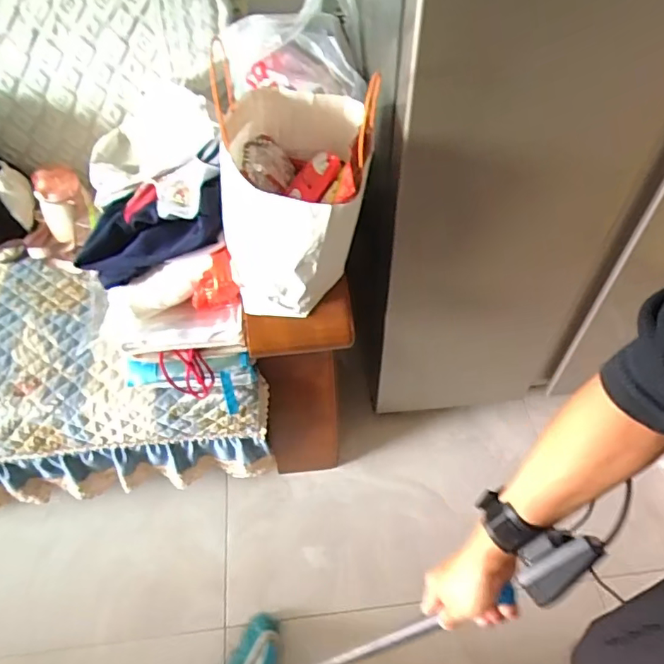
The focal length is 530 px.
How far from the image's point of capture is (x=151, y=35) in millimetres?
1074

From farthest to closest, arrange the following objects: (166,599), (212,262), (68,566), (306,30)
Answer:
1. (68,566)
2. (166,599)
3. (306,30)
4. (212,262)

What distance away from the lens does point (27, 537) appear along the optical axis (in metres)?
1.20

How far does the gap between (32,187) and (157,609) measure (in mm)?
975

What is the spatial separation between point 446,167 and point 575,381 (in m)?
0.98

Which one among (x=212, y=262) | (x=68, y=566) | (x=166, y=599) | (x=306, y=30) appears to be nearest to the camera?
(x=212, y=262)

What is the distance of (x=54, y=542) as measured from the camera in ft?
4.02

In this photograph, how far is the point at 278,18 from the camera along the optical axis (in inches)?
39.96

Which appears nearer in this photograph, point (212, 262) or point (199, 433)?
point (212, 262)

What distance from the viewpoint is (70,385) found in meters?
0.99

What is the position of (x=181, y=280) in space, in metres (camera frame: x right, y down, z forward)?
(-0.254, -0.088, 0.889)

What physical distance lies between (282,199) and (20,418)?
2.263 feet

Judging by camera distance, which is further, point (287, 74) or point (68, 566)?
point (68, 566)

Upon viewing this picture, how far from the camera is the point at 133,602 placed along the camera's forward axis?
3.620 ft

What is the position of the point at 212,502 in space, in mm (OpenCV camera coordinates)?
(-290, 413, 1274)

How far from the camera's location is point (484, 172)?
854mm

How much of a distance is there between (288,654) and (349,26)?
1230 millimetres

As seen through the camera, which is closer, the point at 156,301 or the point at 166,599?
the point at 156,301

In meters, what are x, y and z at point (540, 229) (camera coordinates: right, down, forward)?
(0.402, -0.198, 1.013)

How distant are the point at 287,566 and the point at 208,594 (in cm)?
18.1

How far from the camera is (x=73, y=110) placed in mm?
1151

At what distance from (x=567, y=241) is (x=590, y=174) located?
0.17 meters

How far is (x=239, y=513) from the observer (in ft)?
4.16
